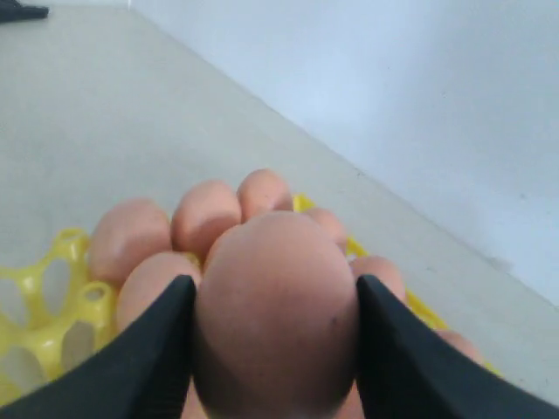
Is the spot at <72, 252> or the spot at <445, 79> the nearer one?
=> The spot at <72, 252>.
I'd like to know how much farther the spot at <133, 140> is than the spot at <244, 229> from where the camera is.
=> About 33.5 cm.
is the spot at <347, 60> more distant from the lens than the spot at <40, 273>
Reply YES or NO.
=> YES.
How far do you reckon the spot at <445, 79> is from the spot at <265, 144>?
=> About 20.2 cm.
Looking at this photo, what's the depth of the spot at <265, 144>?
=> About 49.6 cm.
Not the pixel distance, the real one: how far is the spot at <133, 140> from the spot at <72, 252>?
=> About 22.3 cm.
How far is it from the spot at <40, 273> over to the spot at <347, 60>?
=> About 36.1 cm.
